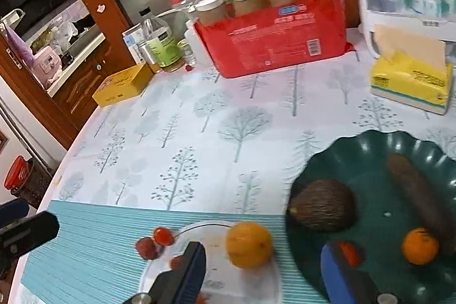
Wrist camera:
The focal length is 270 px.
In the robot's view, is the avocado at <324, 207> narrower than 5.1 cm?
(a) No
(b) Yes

a

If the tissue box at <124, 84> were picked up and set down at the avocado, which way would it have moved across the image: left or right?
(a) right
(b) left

a

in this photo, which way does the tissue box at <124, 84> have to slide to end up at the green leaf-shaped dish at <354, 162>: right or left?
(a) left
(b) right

b

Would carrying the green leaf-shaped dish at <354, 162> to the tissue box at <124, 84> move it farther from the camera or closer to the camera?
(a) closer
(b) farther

b

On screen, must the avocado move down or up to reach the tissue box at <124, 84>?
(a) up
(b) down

a

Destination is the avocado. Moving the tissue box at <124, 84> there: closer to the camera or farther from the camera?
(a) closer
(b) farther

a

